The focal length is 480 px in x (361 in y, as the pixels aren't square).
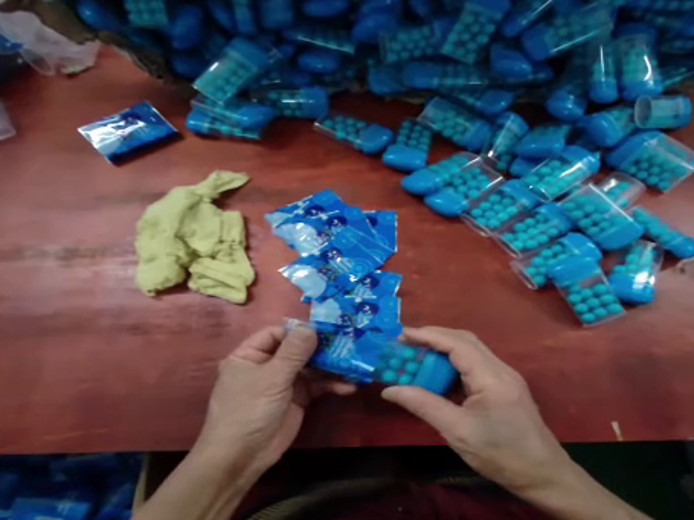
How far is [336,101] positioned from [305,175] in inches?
4.43

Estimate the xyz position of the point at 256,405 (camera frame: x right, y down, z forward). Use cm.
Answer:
(-4.8, 10.5, 26.3)

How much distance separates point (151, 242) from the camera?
391mm

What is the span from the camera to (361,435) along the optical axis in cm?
33.7

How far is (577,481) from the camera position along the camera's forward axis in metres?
0.238

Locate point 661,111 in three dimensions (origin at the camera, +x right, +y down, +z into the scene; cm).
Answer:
(28.2, -17.5, 41.6)

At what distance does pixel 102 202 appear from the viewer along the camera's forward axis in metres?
0.441

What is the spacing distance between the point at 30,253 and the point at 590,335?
1.523 feet

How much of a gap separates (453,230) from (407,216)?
0.141ft

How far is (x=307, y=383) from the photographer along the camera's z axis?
315 mm

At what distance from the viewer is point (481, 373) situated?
0.817 ft

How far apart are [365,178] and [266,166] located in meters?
0.090

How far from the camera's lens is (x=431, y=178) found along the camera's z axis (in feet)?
1.333

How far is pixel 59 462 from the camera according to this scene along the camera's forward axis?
520mm

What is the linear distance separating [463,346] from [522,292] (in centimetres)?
14.3

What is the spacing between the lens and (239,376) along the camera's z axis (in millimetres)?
285

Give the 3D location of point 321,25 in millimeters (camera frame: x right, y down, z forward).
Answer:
(-20, -266, 429)

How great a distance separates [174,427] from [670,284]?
412 millimetres
